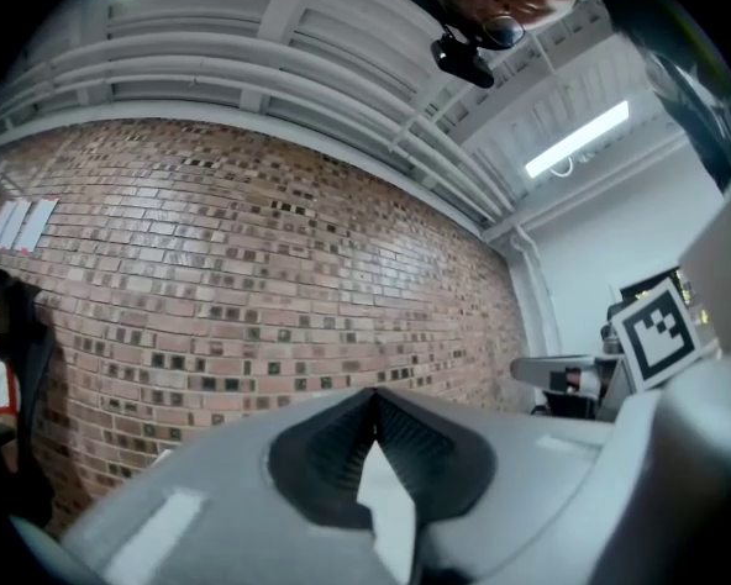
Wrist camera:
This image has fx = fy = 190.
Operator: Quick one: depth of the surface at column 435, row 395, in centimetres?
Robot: 86.2 cm
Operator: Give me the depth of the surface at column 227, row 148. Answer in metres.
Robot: 0.678 m
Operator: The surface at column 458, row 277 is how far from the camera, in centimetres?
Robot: 135.2 cm
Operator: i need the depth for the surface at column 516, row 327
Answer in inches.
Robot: 72.1 in
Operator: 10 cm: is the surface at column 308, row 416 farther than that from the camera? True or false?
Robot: false
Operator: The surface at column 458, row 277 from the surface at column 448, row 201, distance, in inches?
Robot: 43.1 in
